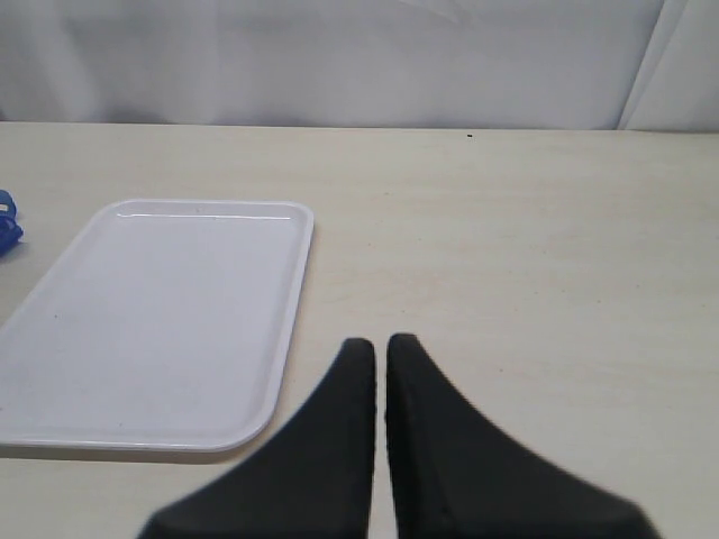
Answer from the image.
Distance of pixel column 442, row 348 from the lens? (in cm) 38 cm
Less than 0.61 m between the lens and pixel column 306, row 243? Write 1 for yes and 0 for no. 1
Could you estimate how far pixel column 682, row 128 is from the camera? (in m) 0.66 m
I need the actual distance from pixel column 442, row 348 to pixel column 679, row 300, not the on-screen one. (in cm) 19 cm
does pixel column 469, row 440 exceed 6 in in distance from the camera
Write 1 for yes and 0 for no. 0
